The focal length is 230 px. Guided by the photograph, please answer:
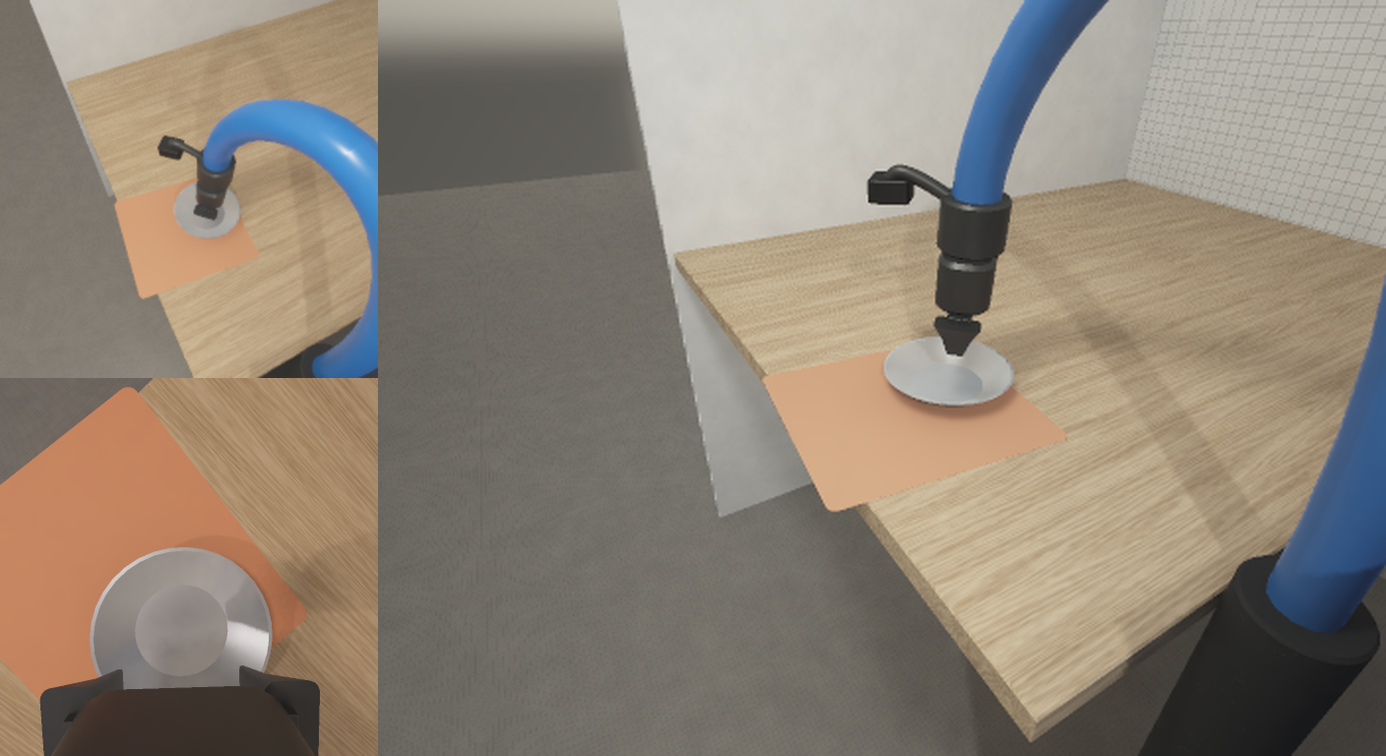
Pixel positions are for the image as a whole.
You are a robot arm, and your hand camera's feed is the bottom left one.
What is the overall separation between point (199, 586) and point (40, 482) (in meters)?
0.167

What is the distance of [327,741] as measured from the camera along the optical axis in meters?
0.238

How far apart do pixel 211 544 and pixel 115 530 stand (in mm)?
88

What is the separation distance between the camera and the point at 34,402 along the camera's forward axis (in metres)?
0.819

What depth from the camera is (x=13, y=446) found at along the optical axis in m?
0.819

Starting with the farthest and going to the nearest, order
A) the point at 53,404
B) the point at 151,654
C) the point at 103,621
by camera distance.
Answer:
the point at 53,404
the point at 151,654
the point at 103,621

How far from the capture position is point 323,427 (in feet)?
0.729

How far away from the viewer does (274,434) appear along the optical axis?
21.8 cm

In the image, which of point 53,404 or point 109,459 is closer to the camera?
point 109,459

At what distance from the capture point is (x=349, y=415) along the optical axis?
22.4 cm

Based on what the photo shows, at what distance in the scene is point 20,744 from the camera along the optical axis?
21.0 cm

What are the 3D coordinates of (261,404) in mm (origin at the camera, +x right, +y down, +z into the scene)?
(66, -148, 216)

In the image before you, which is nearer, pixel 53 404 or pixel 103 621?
pixel 103 621

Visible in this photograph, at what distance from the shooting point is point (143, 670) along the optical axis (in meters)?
0.209

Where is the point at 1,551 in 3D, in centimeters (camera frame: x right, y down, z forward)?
(-16.4, -1.3, 20.0)

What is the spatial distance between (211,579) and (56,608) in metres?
0.142

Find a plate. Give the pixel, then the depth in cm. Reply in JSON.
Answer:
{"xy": [180, 622], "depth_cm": 21.4}

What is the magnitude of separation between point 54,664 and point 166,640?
0.104 m
